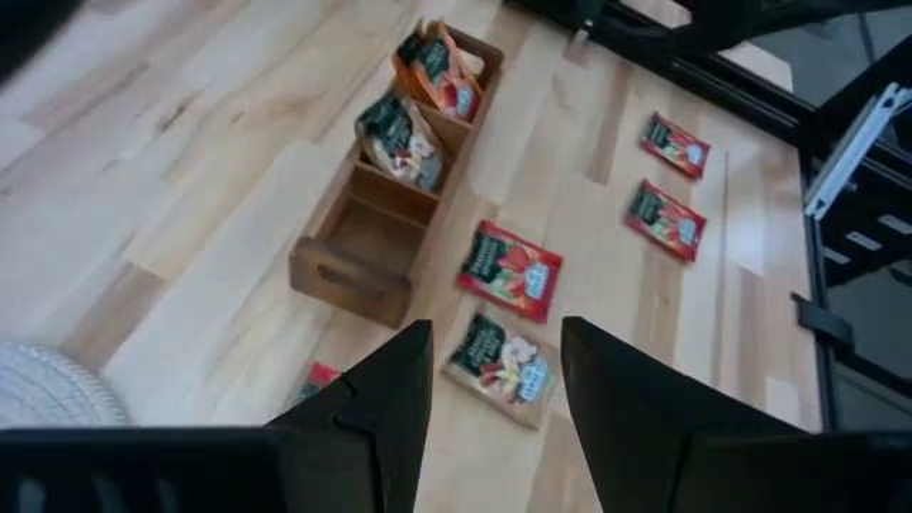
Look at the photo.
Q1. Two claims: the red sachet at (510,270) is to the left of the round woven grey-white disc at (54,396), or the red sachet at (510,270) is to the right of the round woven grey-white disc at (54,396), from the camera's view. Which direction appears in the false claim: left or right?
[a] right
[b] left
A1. b

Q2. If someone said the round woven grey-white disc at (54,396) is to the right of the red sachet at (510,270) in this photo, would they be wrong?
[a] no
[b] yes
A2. b

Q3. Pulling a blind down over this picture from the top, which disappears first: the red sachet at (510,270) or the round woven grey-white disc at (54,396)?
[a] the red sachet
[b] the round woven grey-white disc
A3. a

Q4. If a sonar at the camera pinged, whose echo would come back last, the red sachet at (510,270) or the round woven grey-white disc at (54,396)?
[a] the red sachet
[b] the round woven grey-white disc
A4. a

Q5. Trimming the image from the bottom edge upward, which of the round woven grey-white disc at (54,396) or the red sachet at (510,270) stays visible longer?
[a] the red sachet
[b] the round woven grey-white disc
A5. a

